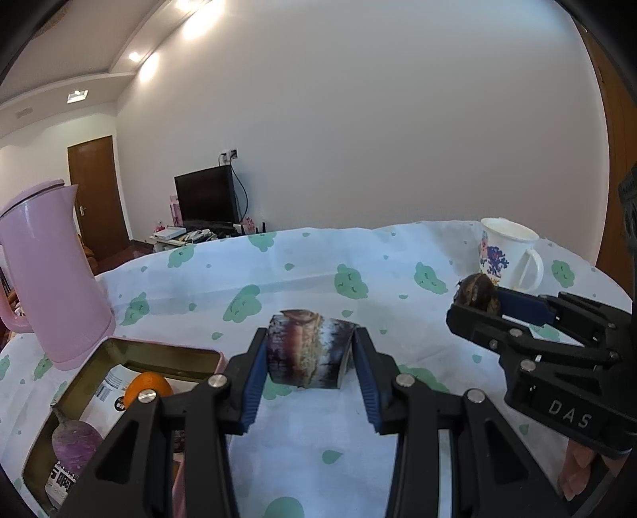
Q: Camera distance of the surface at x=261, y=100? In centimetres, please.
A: 130.4
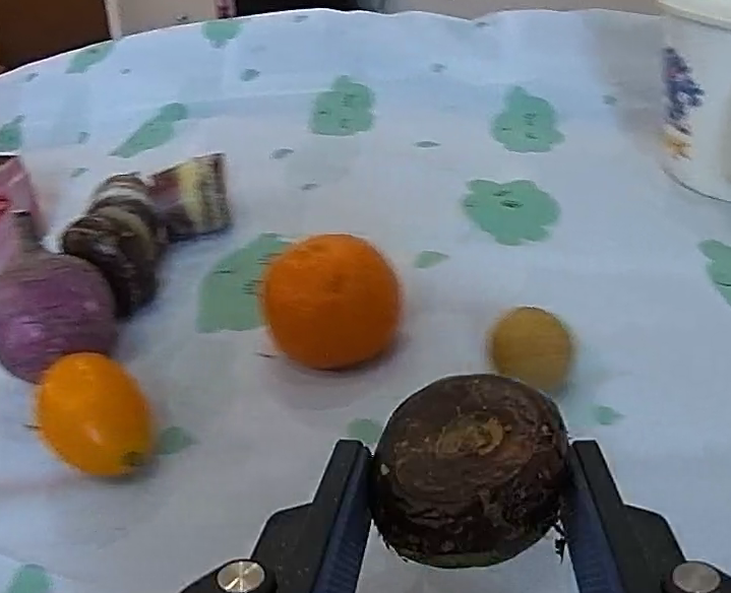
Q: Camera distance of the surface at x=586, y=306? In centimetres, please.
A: 21.8
